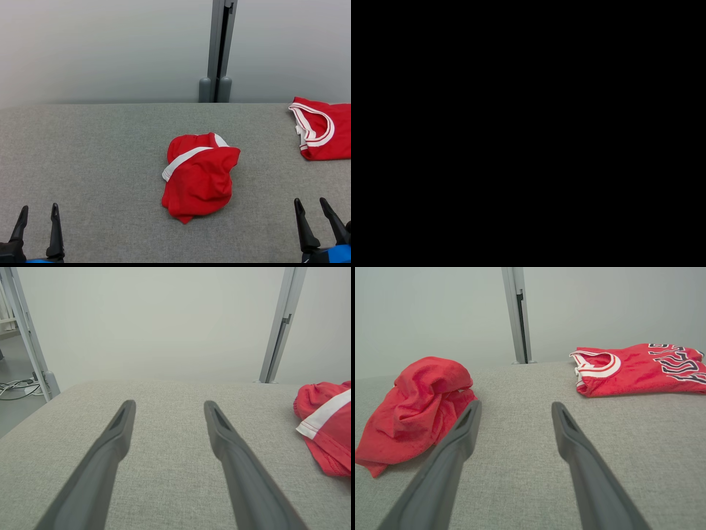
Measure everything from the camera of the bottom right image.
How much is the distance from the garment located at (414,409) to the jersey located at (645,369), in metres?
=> 0.337 m
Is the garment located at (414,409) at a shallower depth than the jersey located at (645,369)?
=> yes
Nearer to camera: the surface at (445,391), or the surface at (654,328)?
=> the surface at (445,391)
